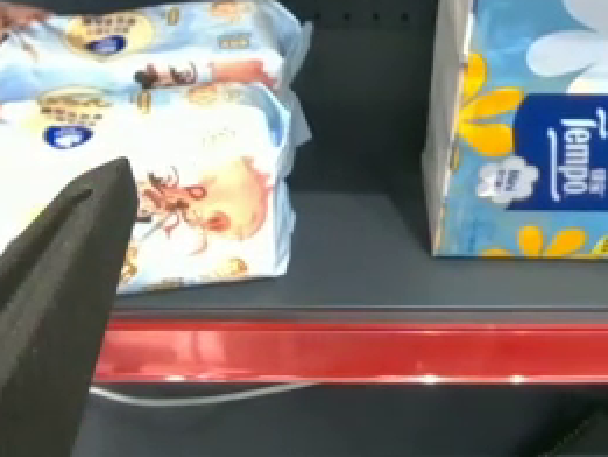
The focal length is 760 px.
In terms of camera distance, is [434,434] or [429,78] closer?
[429,78]

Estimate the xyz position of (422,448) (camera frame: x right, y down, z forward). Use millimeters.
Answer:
(130, 234, 818)

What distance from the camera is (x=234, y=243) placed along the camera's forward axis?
0.435m

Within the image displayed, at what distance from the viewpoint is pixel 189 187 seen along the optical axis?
0.408m

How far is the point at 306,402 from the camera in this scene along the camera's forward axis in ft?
2.811

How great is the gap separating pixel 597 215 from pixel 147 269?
25.9 cm

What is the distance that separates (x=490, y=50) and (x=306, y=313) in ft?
0.619

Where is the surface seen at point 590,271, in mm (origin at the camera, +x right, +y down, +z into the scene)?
(181, 27, 470)

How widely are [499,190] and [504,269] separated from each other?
0.220 ft

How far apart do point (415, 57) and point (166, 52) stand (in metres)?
0.239

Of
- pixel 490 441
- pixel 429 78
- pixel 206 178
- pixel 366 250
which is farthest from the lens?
pixel 490 441

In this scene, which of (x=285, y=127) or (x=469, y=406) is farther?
(x=469, y=406)

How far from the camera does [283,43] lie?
0.475 m

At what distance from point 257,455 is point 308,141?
15.96 inches

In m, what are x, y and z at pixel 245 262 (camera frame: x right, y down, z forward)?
(-0.031, 0.019, 0.449)

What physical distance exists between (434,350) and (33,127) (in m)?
0.255

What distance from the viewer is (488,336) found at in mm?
453

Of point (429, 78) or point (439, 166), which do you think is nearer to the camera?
point (439, 166)

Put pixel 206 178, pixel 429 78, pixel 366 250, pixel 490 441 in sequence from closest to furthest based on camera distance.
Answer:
pixel 206 178, pixel 366 250, pixel 429 78, pixel 490 441

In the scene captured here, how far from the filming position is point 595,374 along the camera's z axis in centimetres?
46.2

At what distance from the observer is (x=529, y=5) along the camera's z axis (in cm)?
33.7

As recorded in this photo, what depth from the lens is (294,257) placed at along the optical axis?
0.484 meters

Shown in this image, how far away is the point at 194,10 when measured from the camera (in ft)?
1.610
